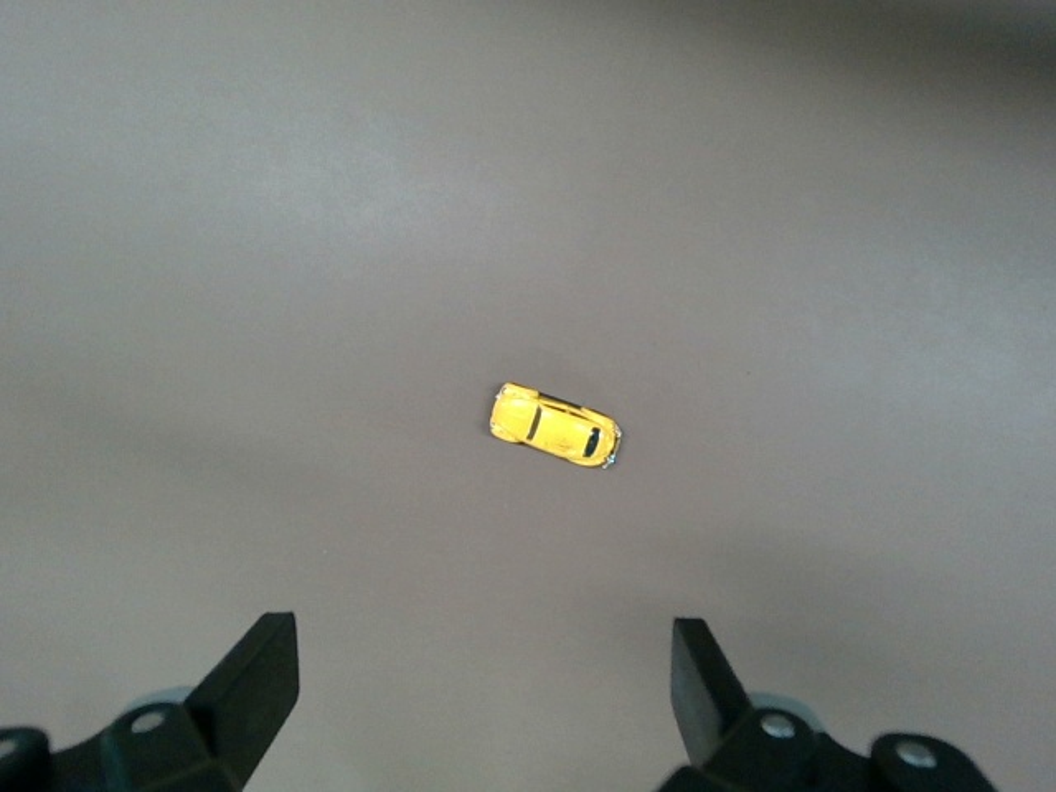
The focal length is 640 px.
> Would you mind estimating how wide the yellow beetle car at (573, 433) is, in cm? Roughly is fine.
about 4 cm
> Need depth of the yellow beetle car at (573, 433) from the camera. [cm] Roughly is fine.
about 52 cm
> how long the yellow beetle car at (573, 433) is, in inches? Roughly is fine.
about 4 in
